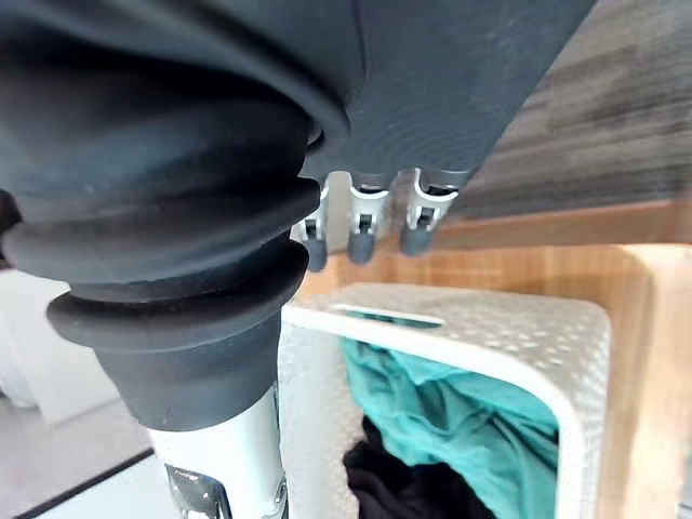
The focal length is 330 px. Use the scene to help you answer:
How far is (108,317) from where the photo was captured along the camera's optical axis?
0.052 meters

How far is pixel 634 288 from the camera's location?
0.203m

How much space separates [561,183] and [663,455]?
0.464 meters

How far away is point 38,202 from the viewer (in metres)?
0.042

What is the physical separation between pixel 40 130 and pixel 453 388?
0.790 feet

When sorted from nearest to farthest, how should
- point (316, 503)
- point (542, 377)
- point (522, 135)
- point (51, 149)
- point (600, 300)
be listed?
point (51, 149)
point (542, 377)
point (600, 300)
point (316, 503)
point (522, 135)

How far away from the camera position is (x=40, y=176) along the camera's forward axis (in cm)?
3.8

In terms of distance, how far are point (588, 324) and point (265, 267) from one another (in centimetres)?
20.4

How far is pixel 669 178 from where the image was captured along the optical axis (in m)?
0.431

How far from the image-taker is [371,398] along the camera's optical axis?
28.5cm

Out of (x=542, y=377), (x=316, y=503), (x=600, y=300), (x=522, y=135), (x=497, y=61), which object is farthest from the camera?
(x=522, y=135)

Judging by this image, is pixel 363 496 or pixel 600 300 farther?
pixel 363 496

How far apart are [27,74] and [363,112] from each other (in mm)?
55

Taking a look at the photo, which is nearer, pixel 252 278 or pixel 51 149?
pixel 51 149

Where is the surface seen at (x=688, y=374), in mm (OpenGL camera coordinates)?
(184, -53, -167)

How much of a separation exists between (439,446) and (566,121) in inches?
20.29

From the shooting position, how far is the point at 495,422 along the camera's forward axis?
20.7 cm

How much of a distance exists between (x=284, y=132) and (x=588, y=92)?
598 millimetres

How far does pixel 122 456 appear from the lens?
15.42 inches

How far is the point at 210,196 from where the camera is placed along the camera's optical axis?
48 mm

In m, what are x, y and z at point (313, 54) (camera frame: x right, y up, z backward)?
(-0.003, 0.030, -0.044)

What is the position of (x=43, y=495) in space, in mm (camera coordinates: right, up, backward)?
(-325, -246, -350)

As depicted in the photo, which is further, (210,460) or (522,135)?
(522,135)
